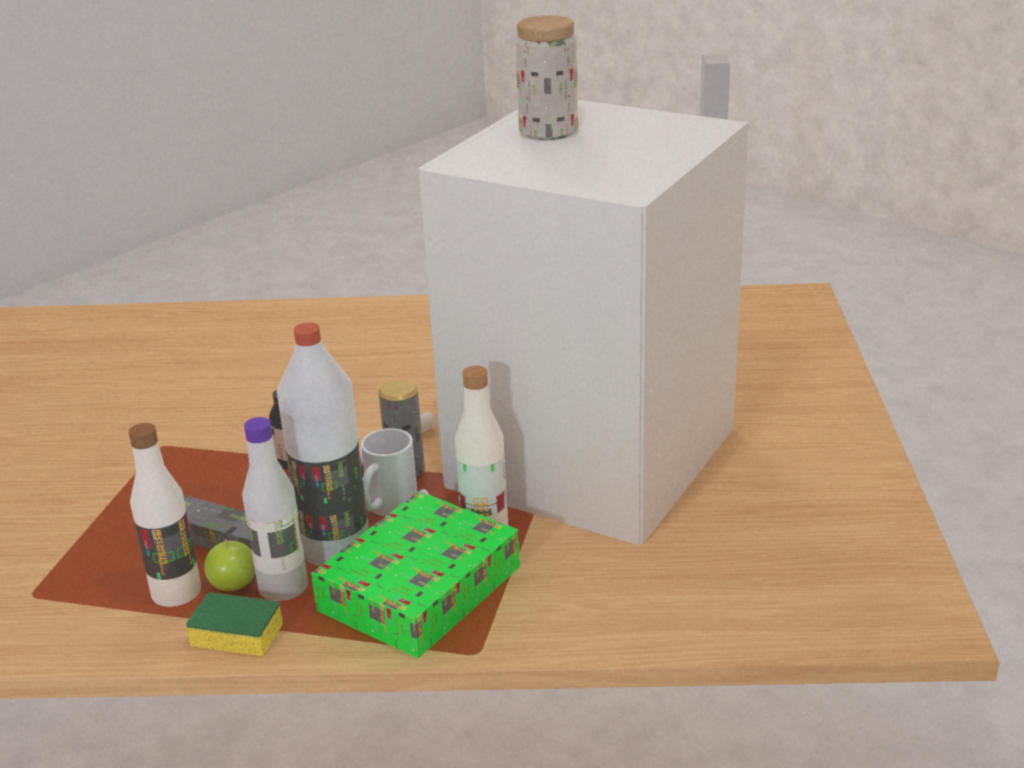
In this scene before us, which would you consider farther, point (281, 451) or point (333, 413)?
point (281, 451)

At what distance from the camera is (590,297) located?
1.502 metres

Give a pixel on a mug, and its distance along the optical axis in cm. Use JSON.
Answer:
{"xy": [388, 470], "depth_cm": 167.8}

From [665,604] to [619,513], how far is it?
0.469 feet

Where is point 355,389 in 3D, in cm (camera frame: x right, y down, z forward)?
(-24.0, 0.8, 201.0)

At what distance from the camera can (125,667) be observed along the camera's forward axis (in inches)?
58.25

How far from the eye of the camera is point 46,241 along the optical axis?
4150 mm

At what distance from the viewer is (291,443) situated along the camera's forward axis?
5.079ft

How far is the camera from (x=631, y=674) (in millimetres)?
1448

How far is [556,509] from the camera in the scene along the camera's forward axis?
1681mm

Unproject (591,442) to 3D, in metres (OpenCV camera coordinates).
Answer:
(0.097, 0.072, 1.600)

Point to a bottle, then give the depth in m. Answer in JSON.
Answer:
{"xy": [322, 447], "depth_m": 1.538}

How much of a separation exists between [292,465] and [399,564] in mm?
178

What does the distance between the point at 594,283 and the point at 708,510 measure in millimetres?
382

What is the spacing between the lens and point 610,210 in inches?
56.49

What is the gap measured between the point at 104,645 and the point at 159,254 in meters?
3.012

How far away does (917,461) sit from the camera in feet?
10.154

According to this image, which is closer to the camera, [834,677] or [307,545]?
[834,677]

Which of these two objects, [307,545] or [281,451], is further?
[281,451]
